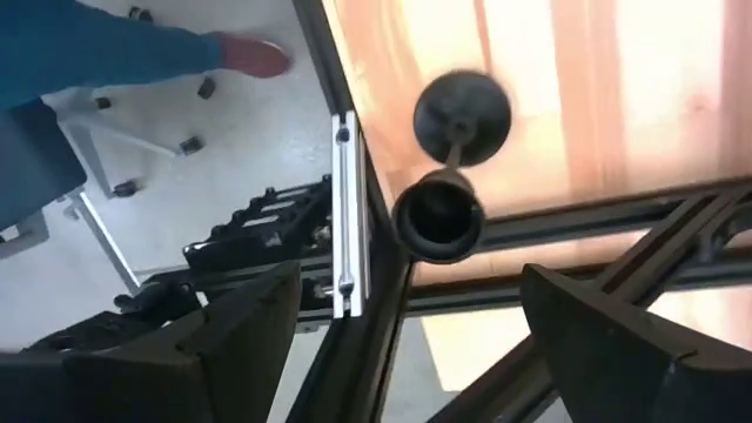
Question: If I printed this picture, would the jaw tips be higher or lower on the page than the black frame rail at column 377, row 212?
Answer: Lower.

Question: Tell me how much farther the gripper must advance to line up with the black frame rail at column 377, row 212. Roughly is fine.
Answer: 0.20 m.

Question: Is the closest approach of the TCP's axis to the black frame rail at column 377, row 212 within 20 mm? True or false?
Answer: False.

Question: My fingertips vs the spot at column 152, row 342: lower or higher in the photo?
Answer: Higher.

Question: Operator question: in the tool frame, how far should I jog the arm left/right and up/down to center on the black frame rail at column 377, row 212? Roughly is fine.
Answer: Left: 0.01 m / down: 0.05 m.

